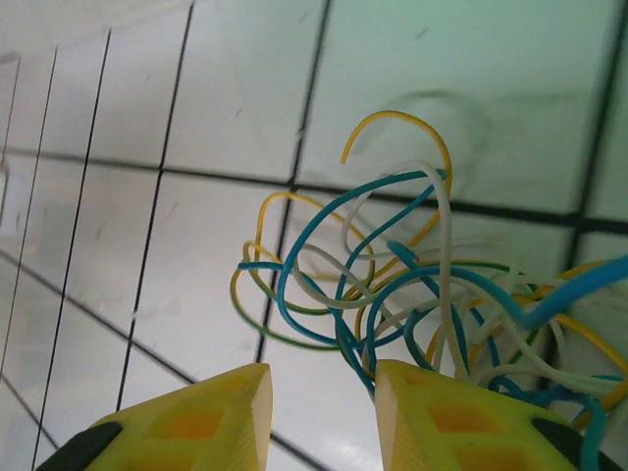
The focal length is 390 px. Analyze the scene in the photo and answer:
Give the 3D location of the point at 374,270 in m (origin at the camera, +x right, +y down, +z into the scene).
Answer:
(0.021, 0.011, 0.133)

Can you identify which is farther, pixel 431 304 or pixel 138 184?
pixel 138 184

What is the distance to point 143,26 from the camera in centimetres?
24.6

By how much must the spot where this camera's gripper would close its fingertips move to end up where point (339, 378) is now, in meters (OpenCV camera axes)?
(0.007, 0.015, 0.045)

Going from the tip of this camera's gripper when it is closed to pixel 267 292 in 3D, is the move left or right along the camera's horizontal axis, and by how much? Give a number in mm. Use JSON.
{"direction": "left", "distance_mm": 21}

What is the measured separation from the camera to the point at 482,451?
0.06 m

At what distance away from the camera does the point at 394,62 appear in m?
0.14

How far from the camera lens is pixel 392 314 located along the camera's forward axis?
0.409ft

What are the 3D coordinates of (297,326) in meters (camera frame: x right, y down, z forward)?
(-0.006, 0.033, 0.146)

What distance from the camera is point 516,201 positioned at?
0.11 meters

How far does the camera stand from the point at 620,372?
92mm

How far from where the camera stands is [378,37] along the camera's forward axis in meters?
0.14

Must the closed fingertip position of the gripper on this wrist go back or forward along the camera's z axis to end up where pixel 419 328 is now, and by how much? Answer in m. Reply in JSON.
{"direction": "forward", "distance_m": 0.028}

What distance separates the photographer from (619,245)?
0.09m

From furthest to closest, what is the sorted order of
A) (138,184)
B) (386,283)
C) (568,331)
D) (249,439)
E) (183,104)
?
(138,184) → (183,104) → (386,283) → (568,331) → (249,439)

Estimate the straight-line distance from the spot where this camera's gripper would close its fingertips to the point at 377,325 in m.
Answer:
0.04

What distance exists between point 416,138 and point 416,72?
0.02 meters

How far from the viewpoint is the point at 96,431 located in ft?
0.20

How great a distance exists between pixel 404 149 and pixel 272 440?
122 mm

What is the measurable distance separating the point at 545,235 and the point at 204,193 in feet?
0.49

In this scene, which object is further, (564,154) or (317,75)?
(317,75)

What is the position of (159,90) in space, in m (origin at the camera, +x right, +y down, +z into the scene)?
(-0.091, -0.088, 0.228)

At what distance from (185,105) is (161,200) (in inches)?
2.12

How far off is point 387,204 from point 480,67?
0.167 feet

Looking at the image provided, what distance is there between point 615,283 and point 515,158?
41 millimetres

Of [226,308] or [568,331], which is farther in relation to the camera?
[226,308]

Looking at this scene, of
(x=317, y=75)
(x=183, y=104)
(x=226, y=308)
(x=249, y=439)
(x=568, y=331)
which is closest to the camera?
(x=249, y=439)
